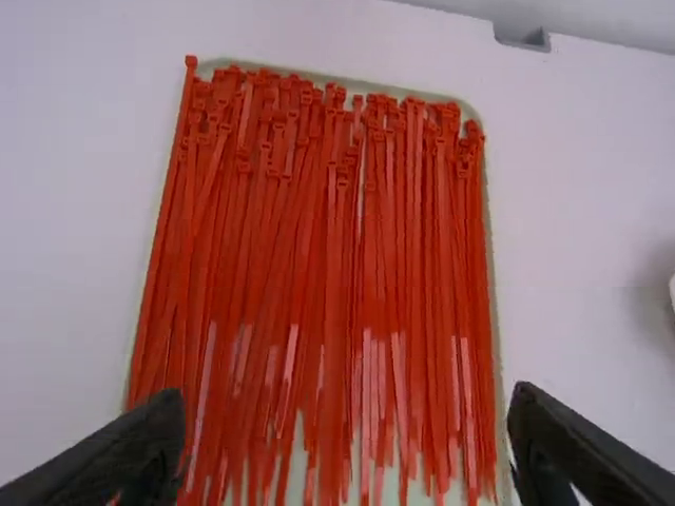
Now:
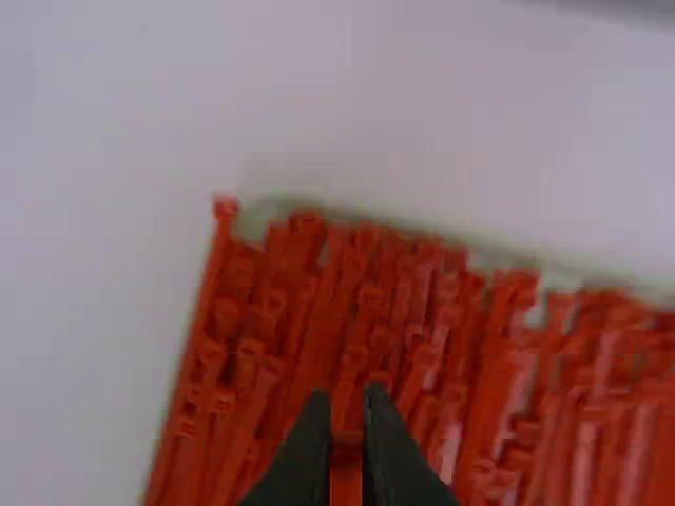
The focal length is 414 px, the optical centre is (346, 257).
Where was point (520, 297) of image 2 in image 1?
[339, 97]
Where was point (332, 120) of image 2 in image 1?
[238, 33]
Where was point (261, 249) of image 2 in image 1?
[210, 81]
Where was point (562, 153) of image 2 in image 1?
[349, 47]
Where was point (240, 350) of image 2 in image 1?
[208, 118]
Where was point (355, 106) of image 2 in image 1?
[249, 28]
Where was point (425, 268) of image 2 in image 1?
[293, 88]
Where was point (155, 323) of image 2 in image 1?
[155, 120]
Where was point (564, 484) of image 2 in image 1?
[372, 169]
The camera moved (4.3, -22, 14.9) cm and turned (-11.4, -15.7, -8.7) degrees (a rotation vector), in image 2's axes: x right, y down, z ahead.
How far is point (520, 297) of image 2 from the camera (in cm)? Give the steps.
Same point in image 1: (339, 97)
Lens distortion: small
Without the rotation = (339, 97) rotated by (11.4, 15.7, 8.7) degrees = (496, -7)
Disparity in y = -7 - 297 = -304 px
Pixels from centre = -7 - 257 = -264 px
Depth = (focal length · move down - pixels from centre · move ahead) / disparity = (414 · (-22) - (-264) · 14.9) / (-304) = (-9108 - (-3933.6)) / (-304) = -5174.4 / (-304) = 17.0 cm
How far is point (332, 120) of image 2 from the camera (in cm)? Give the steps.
Same point in image 1: (238, 33)
Lens distortion: small
Without the rotation = (238, 33) rotated by (11.4, 15.7, 8.7) degrees = (392, -88)
Disparity in y = -88 - 120 = -208 px
Pixels from centre = -88 - 257 = -345 px
Depth = (focal length · move down - pixels from centre · move ahead) / disparity = (414 · (-22) - (-345) · 14.9) / (-208) = (-9108 - (-5140.5)) / (-208) = -3967.5 / (-208) = 19.1 cm
